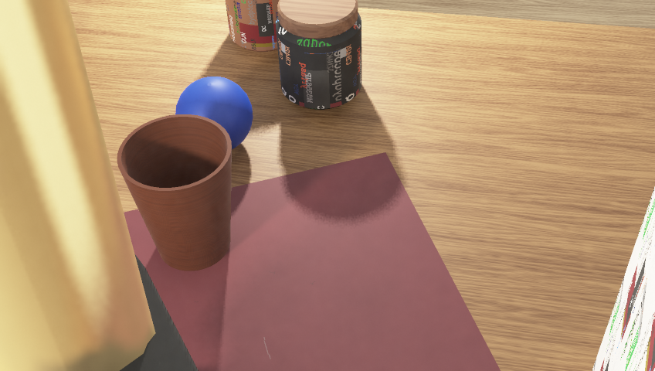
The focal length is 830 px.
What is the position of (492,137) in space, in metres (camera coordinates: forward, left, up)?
(0.742, -0.147, 0.043)

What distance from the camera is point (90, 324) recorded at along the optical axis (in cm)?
33.4

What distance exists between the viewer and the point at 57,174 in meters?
0.28

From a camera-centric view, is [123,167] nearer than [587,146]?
Yes

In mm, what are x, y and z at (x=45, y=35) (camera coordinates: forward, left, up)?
(257, 87, 46)

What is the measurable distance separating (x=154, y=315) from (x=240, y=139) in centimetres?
32.4

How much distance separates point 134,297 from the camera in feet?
1.18

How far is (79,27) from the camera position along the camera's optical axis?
889mm

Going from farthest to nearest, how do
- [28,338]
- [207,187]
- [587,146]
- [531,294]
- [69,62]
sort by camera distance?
[587,146] → [531,294] → [207,187] → [28,338] → [69,62]

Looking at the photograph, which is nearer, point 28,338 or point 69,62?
point 69,62

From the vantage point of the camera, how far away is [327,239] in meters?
0.66

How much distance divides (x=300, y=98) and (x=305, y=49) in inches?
2.24

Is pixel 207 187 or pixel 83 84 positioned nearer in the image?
pixel 83 84

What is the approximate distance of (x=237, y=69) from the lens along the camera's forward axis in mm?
827

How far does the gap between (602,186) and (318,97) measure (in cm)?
25.9

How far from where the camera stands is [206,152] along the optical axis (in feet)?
2.08

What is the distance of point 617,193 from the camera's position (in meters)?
0.69

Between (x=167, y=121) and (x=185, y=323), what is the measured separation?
0.489 ft

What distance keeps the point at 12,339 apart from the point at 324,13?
465 mm

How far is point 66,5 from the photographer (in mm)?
270

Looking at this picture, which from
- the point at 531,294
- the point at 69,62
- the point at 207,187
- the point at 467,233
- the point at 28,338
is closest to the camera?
the point at 69,62

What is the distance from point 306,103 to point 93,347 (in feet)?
1.49

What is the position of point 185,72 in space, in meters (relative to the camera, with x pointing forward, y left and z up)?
(0.826, 0.140, 0.112)
